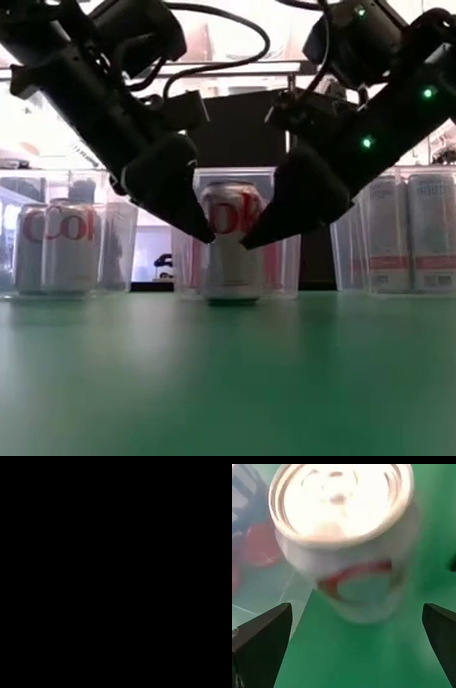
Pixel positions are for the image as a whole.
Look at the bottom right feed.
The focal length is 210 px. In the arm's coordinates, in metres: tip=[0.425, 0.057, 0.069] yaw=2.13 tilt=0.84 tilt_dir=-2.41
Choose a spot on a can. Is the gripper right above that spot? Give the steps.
Can: at (344, 543)
Where the gripper would land: (367, 635)
Offset right in the image ~ 0.001 m
Offset up in the image ~ 0.009 m
Image right, in the arm's axes = (cos(yaw), sin(yaw)) = (cos(2.13), sin(2.13)) = (-0.531, 0.848)
Image up, in the arm's axes = (-sin(yaw), cos(yaw)) = (-0.848, -0.531)
Move = offset right * image right + offset up * image up = 0.001 * (-0.531, 0.848) + 0.009 * (-0.848, -0.531) = (-0.008, -0.004) m
Goal = tip + move = (0.425, 0.057) + (-0.008, -0.004) = (0.417, 0.053) m
Length of the move = sqrt((-0.008)**2 + (-0.004)**2) = 0.009 m
Lined up (within 0.02 m)? 0.009 < 0.02, so yes
